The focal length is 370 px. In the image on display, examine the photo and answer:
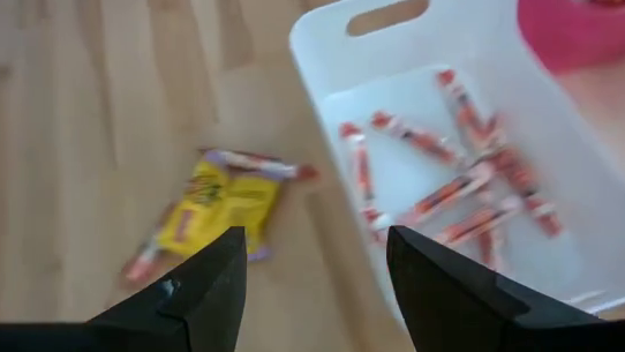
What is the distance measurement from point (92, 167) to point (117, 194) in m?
0.034

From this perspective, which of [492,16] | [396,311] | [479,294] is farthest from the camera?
[492,16]

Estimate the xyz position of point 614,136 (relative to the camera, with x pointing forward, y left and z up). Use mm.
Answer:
(266, -206, 27)

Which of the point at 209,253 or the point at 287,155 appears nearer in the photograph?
the point at 209,253

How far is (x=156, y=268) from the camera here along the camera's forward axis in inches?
9.70

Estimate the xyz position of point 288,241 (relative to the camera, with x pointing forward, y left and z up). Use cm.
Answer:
(24.9, 1.6, -4.4)

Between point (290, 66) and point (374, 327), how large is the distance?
0.208 m

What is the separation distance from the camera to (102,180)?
0.907 ft

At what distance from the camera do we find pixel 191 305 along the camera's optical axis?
0.061m

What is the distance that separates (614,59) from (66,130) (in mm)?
431

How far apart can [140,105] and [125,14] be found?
0.115m

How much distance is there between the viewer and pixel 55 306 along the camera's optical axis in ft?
0.781

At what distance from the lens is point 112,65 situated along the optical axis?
1.068ft

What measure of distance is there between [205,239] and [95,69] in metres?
0.206

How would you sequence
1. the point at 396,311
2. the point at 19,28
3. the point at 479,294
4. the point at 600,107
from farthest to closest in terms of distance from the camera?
the point at 19,28 > the point at 600,107 > the point at 396,311 > the point at 479,294

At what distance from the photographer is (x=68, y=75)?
324 mm

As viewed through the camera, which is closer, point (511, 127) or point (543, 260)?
point (543, 260)

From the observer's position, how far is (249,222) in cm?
24.1

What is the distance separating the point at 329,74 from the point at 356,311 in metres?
0.161

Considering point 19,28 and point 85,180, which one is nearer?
point 85,180

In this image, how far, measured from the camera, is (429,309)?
0.275 ft

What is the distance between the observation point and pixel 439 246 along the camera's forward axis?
0.301 ft

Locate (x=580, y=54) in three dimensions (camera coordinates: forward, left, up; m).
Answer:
(0.267, -0.184, 0.083)
